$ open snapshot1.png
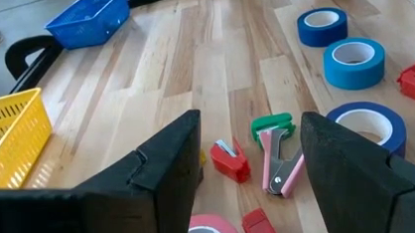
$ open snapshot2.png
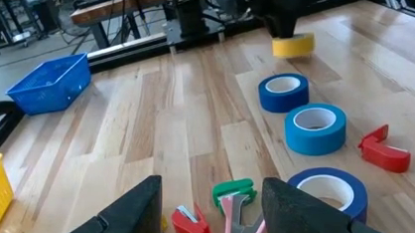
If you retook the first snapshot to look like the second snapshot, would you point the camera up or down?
up
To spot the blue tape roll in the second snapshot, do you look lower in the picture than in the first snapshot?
yes
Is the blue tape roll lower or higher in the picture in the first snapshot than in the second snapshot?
higher
